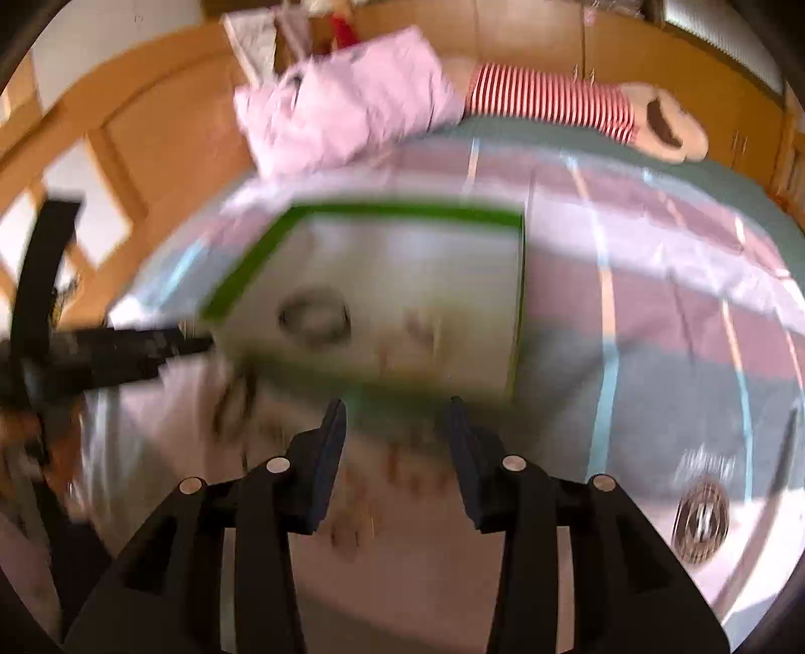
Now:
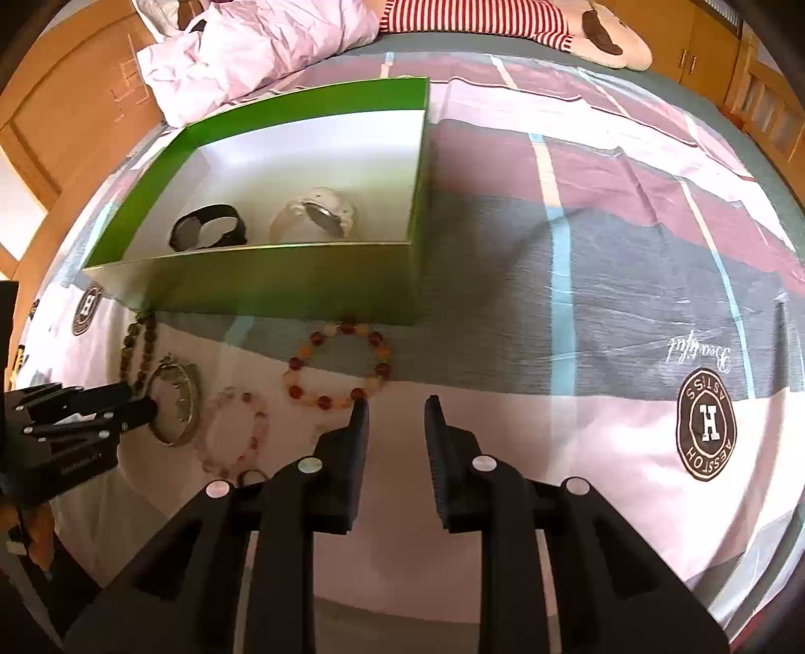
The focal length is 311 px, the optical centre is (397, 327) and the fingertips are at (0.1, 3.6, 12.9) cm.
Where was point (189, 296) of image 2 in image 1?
[297, 374]
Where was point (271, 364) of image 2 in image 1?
[373, 448]
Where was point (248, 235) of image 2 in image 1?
[351, 329]
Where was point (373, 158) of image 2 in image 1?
[464, 274]
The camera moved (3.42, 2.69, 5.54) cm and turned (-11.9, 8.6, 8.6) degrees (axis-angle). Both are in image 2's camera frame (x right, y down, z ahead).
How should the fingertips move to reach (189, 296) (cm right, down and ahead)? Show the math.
Match in image 1: (297, 374)
Lens distortion: too large to triangulate
Estimated depth ≈ 17.8 cm
Right of the camera ≈ -14.3 cm
Down from the camera ≈ -2.2 cm
Offset = (right, down, depth) - fingertips = (-14.3, -2.2, 17.8) - (0.1, 3.6, 12.9) = (-14.4, -5.8, 4.9) cm
Would closing now pinch that exact spot? no
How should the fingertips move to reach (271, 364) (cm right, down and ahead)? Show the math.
Match in image 1: (373, 448)
Lens distortion: too large to triangulate
Estimated depth ≈ 18.0 cm
Right of the camera ≈ -7.8 cm
Down from the camera ≈ 2.3 cm
Offset = (right, down, depth) - fingertips = (-7.8, 2.3, 18.0) - (0.1, 3.6, 12.9) = (-7.9, -1.3, 5.1) cm
Would closing now pinch that exact spot? no
